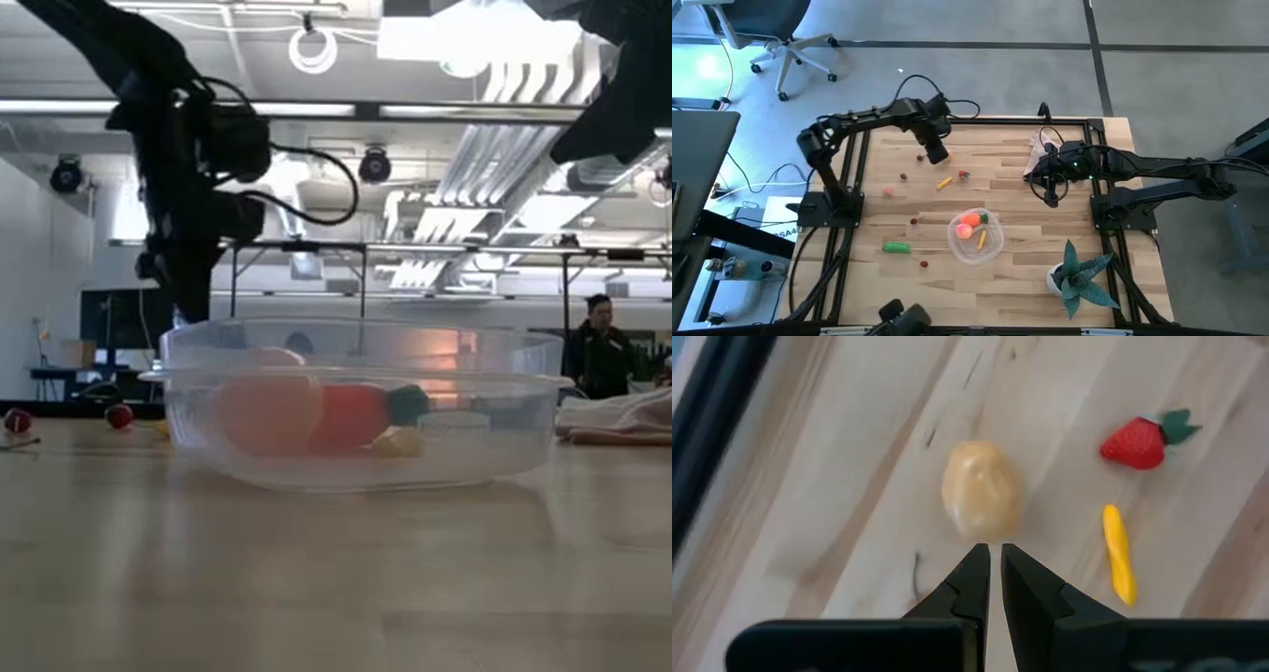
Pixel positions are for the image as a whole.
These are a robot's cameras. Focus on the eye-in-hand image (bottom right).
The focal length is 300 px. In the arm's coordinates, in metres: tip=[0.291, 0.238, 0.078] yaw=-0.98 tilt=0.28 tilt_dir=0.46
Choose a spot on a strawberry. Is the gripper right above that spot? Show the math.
Strawberry: at (1135, 442)
Where the gripper would land: (984, 526)
Offset right in the image ≈ 0.088 m
Offset up in the image ≈ 0.052 m
Image right, in the arm's axes = (cos(yaw), sin(yaw)) = (cos(-0.98), sin(-0.98)) = (0.557, -0.830)
Image up, in the arm's axes = (-sin(yaw), cos(yaw)) = (0.830, 0.557)
Move = offset right · image right + offset up · image up = 0.088 · (0.557, -0.830) + 0.052 · (0.830, 0.557) = (0.092, -0.044) m
New position = tip + move = (0.291, 0.238) + (0.092, -0.044) = (0.383, 0.194) m
Distance to move = √(0.092² + (-0.044)²) = 0.102 m
Lined up (within 0.02 m)? 0.102 ≥ 0.02, so no
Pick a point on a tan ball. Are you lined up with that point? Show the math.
Tan ball: at (982, 503)
Where the gripper would land: (984, 526)
Offset right in the image ≈ -0.002 m
Offset up in the image ≈ 0.016 m
Image right, in the arm's axes = (cos(yaw), sin(yaw)) = (cos(-0.98), sin(-0.98)) = (0.557, -0.830)
Image up, in the arm's axes = (-sin(yaw), cos(yaw)) = (0.830, 0.557)
Move = offset right · image right + offset up · image up = -0.002 · (0.557, -0.830) + 0.016 · (0.830, 0.557) = (0.012, 0.011) m
New position = tip + move = (0.291, 0.238) + (0.012, 0.011) = (0.303, 0.249) m
Distance to move = √(0.012² + 0.011²) = 0.016 m
Lined up (within 0.02 m)? 0.016 < 0.02, so yes
